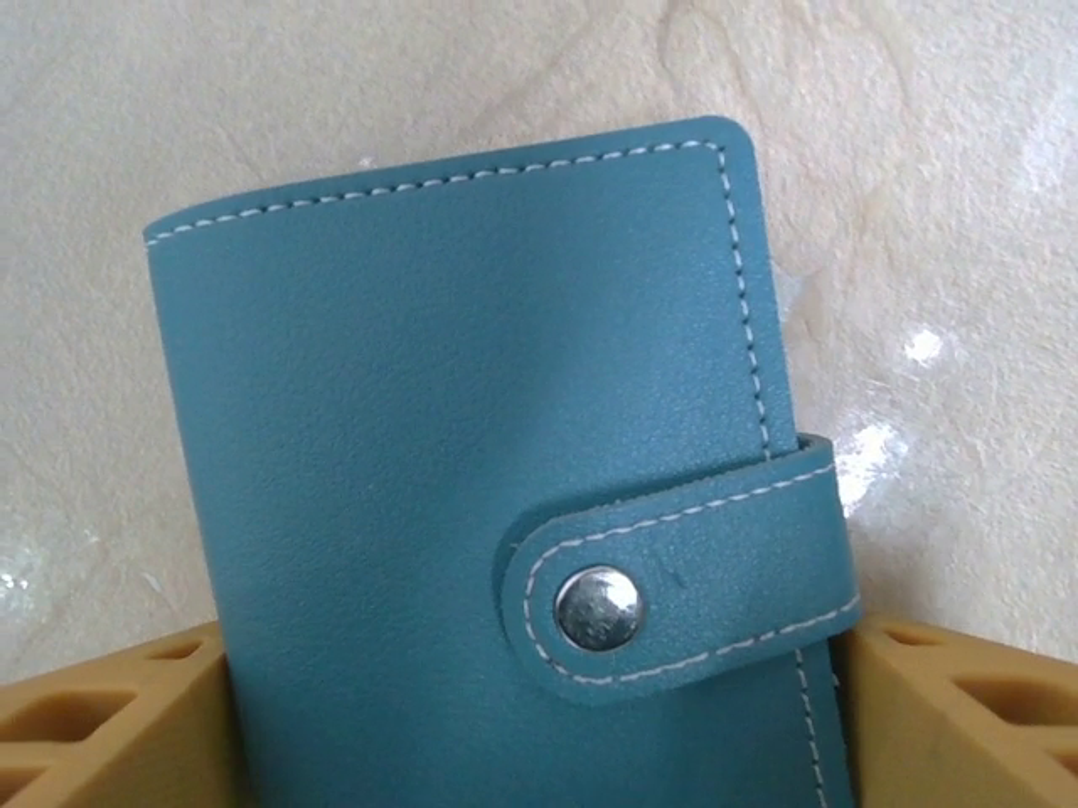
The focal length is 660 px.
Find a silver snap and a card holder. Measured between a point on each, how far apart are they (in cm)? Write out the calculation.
Silver snap: at (597, 608), depth ≈ 7.0 cm
Card holder: at (472, 419), depth ≈ 7.2 cm
Difference in the image plane ≈ 2.4 cm
Depth difference = 7.2 - 7.0 = 0.2 cm
Total distance = √(difference in the image plane² + depth difference²) = √(2.4² + 0.2²) = 2.4 cm
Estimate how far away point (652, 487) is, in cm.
7.3
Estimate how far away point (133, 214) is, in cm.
9.8
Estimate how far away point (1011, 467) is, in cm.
9.0
